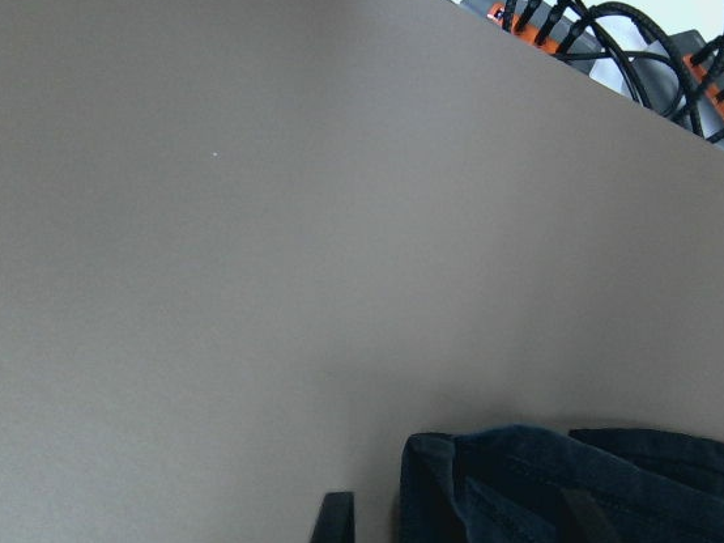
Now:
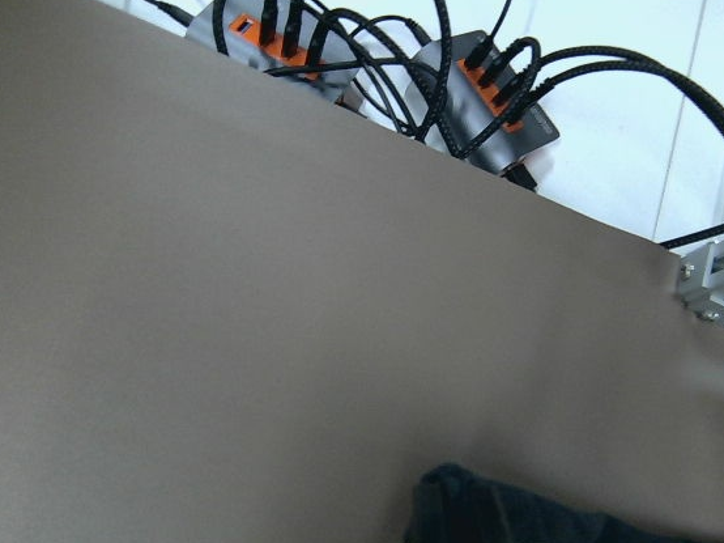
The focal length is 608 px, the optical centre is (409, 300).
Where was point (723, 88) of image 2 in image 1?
out of view
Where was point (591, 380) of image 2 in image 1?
out of view
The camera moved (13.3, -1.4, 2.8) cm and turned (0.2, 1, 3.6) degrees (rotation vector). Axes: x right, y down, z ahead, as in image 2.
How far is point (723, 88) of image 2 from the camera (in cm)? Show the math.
In image 1: out of view, so can't triangulate
Depth by eye ≈ 48.2 cm
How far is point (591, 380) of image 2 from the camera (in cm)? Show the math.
In image 1: out of view, so can't triangulate
Depth by eye ≈ 27.1 cm
